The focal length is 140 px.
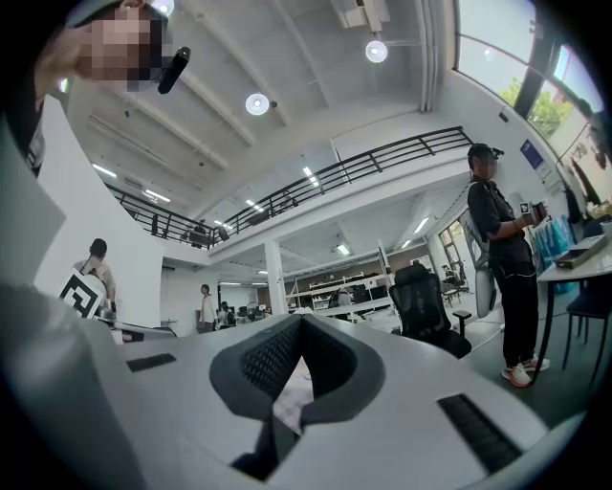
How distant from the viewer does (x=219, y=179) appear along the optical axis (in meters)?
5.330

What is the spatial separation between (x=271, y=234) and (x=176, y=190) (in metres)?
6.294

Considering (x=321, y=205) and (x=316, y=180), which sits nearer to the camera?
(x=321, y=205)

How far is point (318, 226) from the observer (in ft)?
9.265

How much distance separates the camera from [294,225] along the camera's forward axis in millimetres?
2905

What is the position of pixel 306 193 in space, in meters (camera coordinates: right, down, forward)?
(0.057, -1.206, 3.407)

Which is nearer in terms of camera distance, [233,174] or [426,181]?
[426,181]

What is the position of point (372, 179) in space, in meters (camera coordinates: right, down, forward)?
(1.217, -1.136, 2.305)

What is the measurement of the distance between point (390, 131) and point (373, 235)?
304.3 centimetres

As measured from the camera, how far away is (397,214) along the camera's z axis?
11.015ft

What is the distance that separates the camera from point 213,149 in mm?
4416

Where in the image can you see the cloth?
(288, 397)

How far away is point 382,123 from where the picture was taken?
2929 mm

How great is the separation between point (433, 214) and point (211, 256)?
6.976 meters

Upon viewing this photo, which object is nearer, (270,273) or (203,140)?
(270,273)

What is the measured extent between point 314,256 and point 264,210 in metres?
2.666

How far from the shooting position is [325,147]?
4767 millimetres

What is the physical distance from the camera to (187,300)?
387.0 cm
